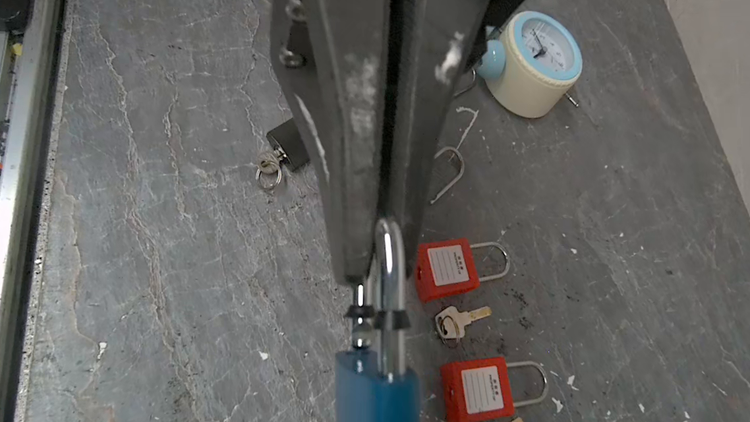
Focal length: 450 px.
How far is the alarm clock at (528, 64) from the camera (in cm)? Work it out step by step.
Actual span: about 9.6 cm
Edges: (495, 98), (565, 28)
Span in pixels = sqrt((565 - 495)^2 + (98 - 28)^2) = 99 px
Distance from the camera = focal length * actual span / span in pixels = 450 * 9.6 / 99 = 43.6 cm
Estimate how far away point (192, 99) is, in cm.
33.0
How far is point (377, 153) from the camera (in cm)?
10.1
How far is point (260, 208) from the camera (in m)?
0.32
